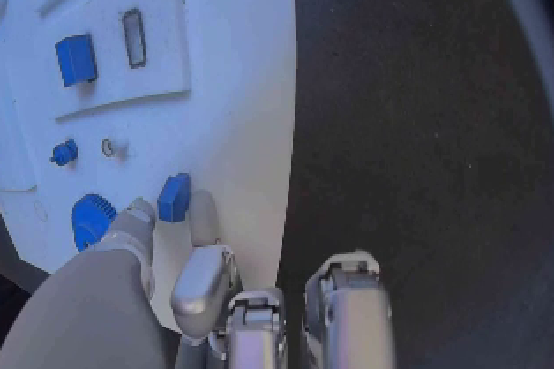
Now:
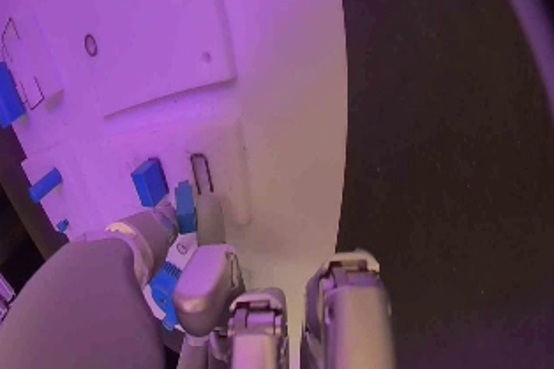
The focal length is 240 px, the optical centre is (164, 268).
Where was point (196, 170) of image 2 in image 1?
[128, 31]
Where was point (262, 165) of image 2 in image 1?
[202, 15]
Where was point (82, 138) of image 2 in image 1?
[16, 51]
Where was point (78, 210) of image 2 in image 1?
[5, 150]
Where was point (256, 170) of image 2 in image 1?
[196, 23]
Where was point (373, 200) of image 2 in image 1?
[333, 41]
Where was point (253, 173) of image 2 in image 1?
[192, 29]
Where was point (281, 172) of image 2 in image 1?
[224, 19]
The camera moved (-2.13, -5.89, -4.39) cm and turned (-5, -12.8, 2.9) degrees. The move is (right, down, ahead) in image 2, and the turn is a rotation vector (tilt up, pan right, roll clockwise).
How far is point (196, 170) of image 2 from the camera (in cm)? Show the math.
In image 1: (128, 31)
Lens distortion: too large to triangulate
Estimated depth ~ 13.9 cm
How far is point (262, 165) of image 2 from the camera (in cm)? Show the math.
In image 1: (202, 15)
Lens distortion: too large to triangulate
Estimated depth ~ 11.7 cm
